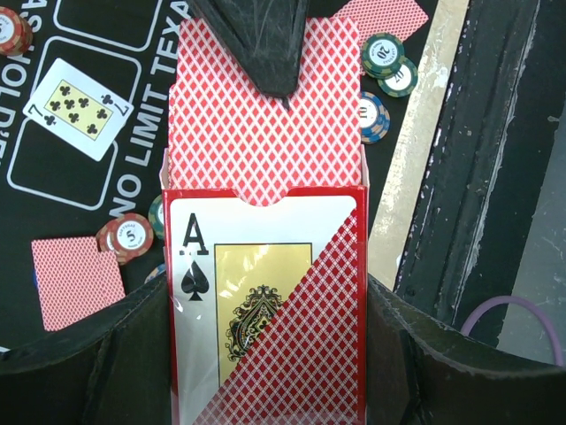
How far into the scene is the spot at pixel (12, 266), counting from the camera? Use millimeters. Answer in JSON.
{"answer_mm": 362}
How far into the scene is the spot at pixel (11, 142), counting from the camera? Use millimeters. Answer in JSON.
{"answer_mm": 363}
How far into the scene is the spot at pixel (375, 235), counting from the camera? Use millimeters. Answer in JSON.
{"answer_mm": 364}
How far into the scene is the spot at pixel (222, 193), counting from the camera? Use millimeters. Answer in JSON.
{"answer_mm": 118}
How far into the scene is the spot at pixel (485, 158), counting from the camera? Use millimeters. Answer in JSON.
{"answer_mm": 361}
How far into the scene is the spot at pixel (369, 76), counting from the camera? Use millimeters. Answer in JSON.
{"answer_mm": 366}
